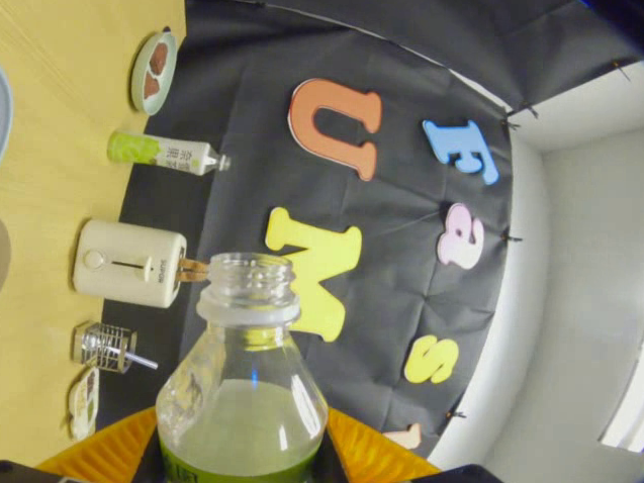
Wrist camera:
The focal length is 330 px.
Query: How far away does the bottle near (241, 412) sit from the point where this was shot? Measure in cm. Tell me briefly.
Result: Measured from the camera, the bottle near (241, 412) is 8.7 centimetres away.
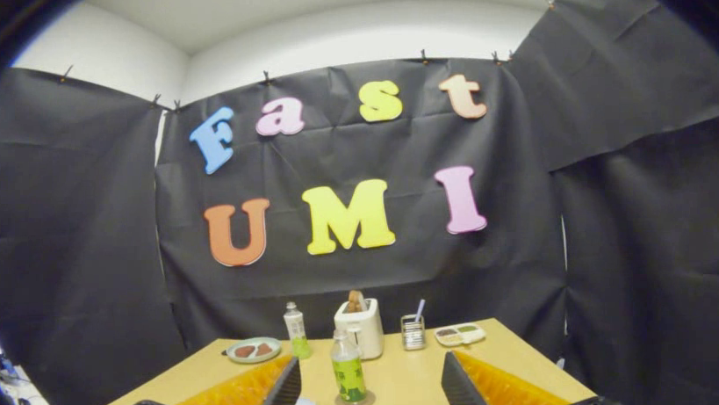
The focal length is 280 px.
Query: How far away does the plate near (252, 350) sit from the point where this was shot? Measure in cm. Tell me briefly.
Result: Measured from the camera, the plate near (252, 350) is 78.4 centimetres away.
